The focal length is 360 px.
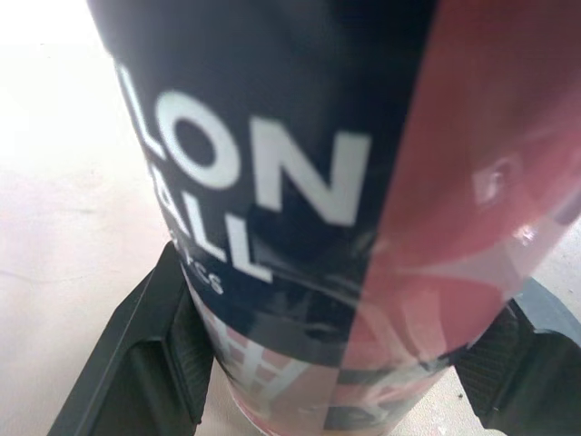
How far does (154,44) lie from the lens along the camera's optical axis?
39mm

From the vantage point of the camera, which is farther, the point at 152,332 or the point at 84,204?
the point at 84,204

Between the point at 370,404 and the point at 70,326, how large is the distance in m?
0.090

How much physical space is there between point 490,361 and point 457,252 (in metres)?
0.031

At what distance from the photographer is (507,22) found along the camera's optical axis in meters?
0.031

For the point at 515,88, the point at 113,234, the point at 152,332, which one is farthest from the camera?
the point at 113,234

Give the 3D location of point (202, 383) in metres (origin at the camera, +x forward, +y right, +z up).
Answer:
(0.071, -0.018, -0.033)

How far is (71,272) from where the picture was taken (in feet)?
0.386

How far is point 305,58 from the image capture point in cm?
3.3

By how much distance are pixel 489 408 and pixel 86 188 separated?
155 millimetres

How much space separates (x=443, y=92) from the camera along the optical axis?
0.034 metres

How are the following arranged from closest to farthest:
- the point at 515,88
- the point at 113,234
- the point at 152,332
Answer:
the point at 515,88
the point at 152,332
the point at 113,234

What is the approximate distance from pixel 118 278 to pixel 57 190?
2.28 inches

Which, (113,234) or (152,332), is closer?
(152,332)

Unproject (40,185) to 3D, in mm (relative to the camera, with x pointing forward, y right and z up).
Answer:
(147, -105, 13)

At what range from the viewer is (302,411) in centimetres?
6.6

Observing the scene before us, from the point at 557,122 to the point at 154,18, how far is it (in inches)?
1.78

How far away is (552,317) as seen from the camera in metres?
0.060

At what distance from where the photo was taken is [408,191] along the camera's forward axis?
0.132 ft

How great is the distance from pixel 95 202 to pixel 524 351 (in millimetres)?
147

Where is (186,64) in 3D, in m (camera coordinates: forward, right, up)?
(0.038, -0.011, 0.016)

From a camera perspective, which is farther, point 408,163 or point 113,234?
point 113,234

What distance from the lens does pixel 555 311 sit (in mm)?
61
